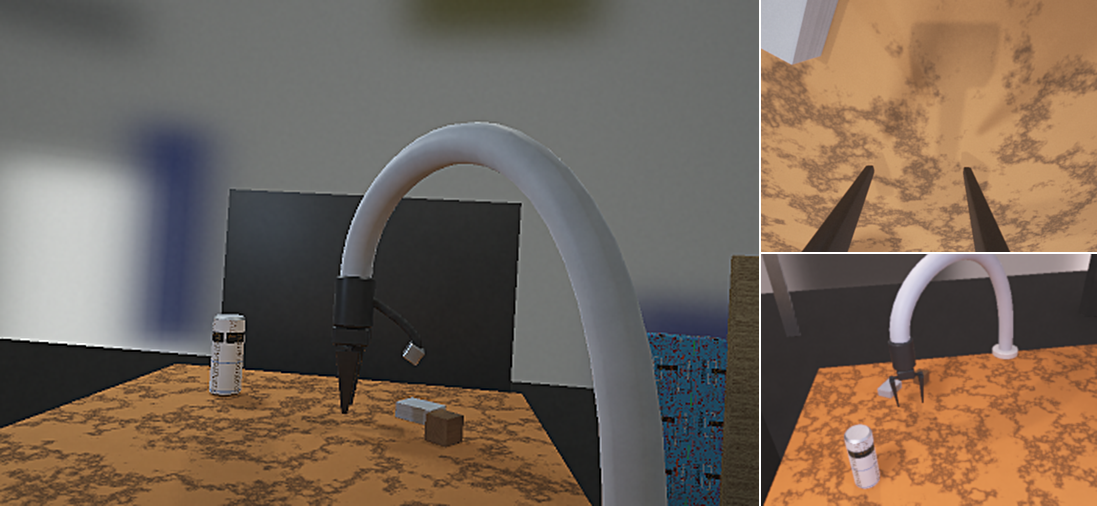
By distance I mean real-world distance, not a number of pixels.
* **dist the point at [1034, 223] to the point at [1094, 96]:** 16.6 cm
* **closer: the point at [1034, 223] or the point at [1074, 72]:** the point at [1074, 72]
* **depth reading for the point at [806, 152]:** 12.9 cm
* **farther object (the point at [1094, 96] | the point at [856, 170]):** the point at [856, 170]
